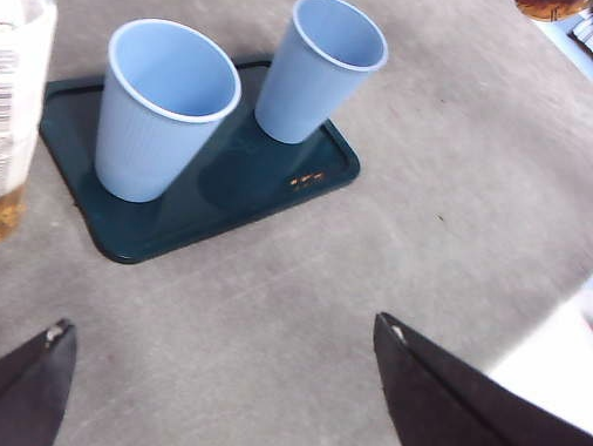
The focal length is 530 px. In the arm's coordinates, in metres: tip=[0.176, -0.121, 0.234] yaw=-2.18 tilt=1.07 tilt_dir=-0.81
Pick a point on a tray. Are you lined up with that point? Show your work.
Tray: pixel (245, 176)
Going straight down, the gripper lands: below the picture
Offset right in the picture ≈ 0.086 m
Offset up in the picture ≈ 0.244 m
Picture right, in the arm's axes = (cos(yaw), sin(yaw)) = (cos(-2.18), sin(-2.18)) = (-0.572, -0.820)
Picture up, in the arm's axes = (-sin(yaw), cos(yaw)) = (0.820, -0.572)
Move = offset right · picture right + offset up · picture up = 0.086 · (-0.572, -0.820) + 0.244 · (0.820, -0.572) = (0.151, -0.210) m
Goal = tip + move = (0.176, -0.121) + (0.151, -0.210) = (0.327, -0.331) m
Length of the move = √(0.151² + (-0.210)²) = 0.259 m
Lined up (within 0.02 m)? 0.259 ≥ 0.02, so no
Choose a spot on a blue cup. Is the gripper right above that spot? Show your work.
Blue cup: pixel (315, 76)
Going straight down, the gripper lands: below the picture
Offset right in the picture ≈ 0.113 m
Offset up in the picture ≈ 0.281 m
Picture right, in the arm's axes = (cos(yaw), sin(yaw)) = (cos(-2.18), sin(-2.18)) = (-0.572, -0.820)
Picture up, in the arm's axes = (-sin(yaw), cos(yaw)) = (0.820, -0.572)
Move = offset right · picture right + offset up · picture up = 0.113 · (-0.572, -0.820) + 0.281 · (0.820, -0.572) = (0.166, -0.253) m
Goal = tip + move = (0.176, -0.121) + (0.166, -0.253) = (0.342, -0.374) m
Length of the move = √(0.166² + (-0.253)²) = 0.303 m
Lined up (within 0.02 m)? 0.303 ≥ 0.02, so no
